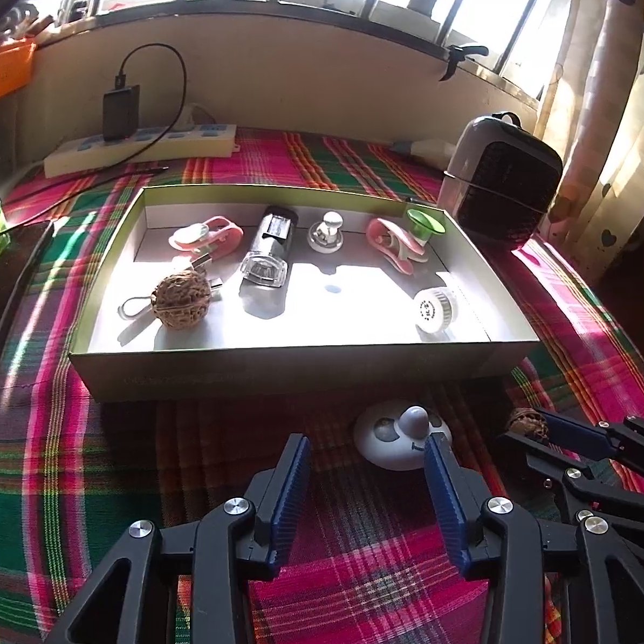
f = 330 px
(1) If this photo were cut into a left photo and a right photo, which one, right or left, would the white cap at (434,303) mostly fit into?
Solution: right
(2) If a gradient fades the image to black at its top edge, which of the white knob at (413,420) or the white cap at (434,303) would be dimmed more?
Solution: the white cap
